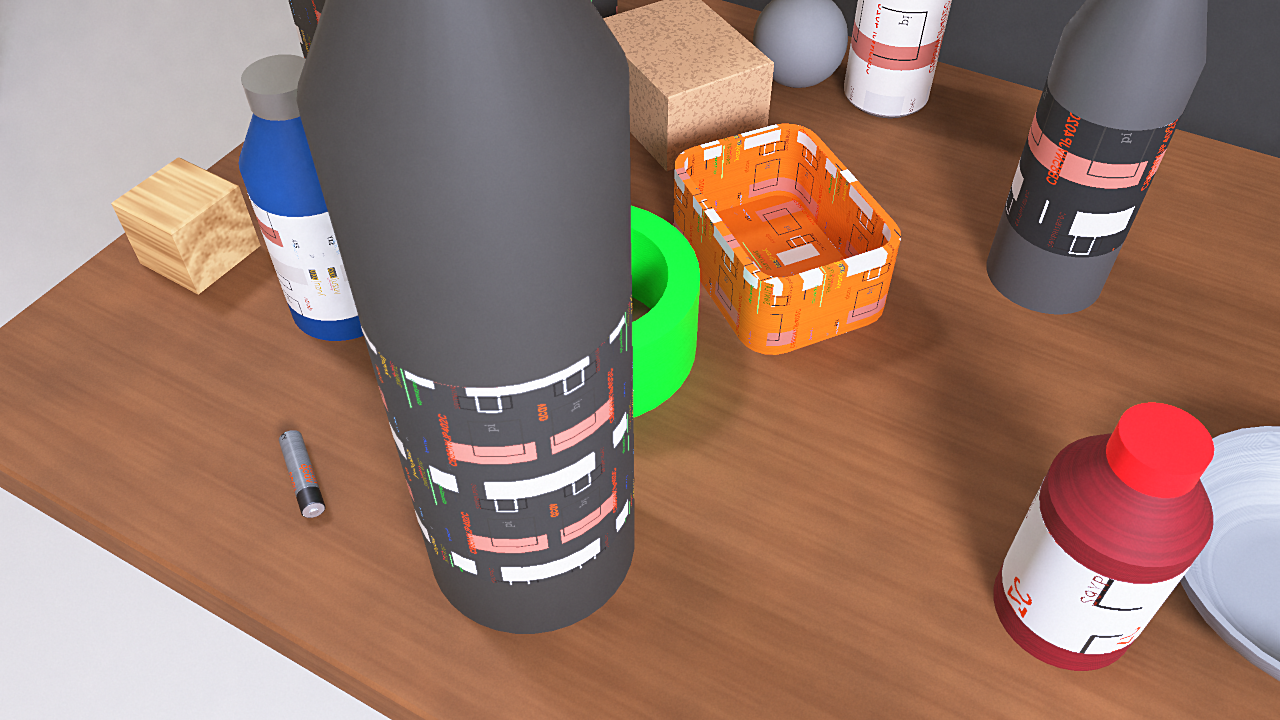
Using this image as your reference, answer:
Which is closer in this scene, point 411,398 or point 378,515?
point 411,398

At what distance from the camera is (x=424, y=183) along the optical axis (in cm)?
25.5

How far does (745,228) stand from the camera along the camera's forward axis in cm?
58.6

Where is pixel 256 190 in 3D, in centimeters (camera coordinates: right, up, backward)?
(-16.9, 7.5, -46.8)

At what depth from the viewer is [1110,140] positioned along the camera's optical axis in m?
0.465

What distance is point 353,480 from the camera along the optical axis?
1.570 ft

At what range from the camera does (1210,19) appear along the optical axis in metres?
0.738

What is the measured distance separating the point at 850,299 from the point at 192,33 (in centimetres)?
201.4

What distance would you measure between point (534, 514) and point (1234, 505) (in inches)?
12.14

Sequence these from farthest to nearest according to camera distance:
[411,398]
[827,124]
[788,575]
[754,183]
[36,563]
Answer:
[36,563]
[827,124]
[754,183]
[788,575]
[411,398]

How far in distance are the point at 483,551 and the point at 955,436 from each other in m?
0.234

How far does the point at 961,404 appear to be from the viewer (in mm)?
507

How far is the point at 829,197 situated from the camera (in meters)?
0.564

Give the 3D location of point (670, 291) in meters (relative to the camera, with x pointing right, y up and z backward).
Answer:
(0.014, 0.032, -0.490)

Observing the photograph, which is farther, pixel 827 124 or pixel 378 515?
pixel 827 124

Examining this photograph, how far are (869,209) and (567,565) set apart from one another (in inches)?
9.71

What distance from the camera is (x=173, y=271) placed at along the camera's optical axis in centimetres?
55.3

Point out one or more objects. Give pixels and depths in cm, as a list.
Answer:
- box [690, 77]: 59.7 cm
- tray [784, 236]: 58.1 cm
